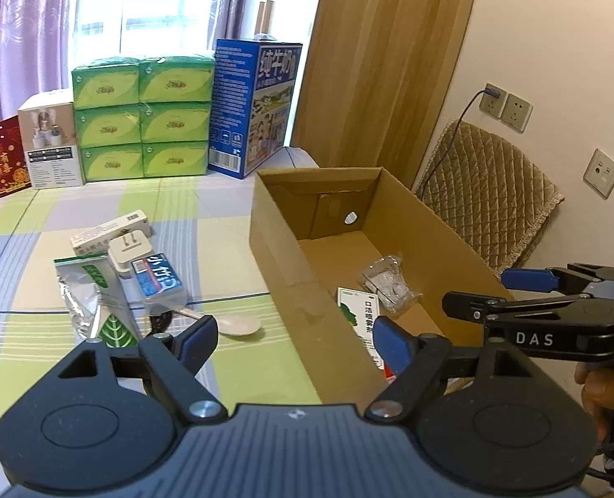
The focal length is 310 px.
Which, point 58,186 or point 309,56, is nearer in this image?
point 58,186

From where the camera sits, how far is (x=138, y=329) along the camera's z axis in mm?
317

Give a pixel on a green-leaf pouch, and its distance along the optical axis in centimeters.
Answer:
(112, 301), 29.9 centimeters

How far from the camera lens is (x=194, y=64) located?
432 mm

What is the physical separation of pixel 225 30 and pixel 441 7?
92.9cm

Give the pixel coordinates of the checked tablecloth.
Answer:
[20,272]

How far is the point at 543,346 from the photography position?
11.4 cm

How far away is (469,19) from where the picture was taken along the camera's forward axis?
662 mm

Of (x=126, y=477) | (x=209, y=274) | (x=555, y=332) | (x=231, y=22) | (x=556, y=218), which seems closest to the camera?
(x=126, y=477)

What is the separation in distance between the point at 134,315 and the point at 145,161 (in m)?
0.334

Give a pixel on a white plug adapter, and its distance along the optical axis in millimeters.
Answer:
[130,251], 372 millimeters

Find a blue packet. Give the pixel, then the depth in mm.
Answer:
[159,278], 339 mm

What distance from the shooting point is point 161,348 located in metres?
0.085

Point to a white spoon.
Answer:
(236, 324)

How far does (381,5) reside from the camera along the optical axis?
57.8 cm

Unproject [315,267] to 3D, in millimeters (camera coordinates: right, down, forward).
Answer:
(13, 27, 463)

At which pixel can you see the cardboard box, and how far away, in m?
[286, 280], 0.340 m

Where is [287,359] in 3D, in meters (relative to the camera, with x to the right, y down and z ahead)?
(-0.022, 0.127, 0.341)

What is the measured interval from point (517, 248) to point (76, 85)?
991 millimetres

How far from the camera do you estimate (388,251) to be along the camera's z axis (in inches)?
19.53

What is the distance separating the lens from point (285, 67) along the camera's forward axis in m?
0.572

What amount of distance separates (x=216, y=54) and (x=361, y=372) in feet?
1.798

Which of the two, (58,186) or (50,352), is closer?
(50,352)
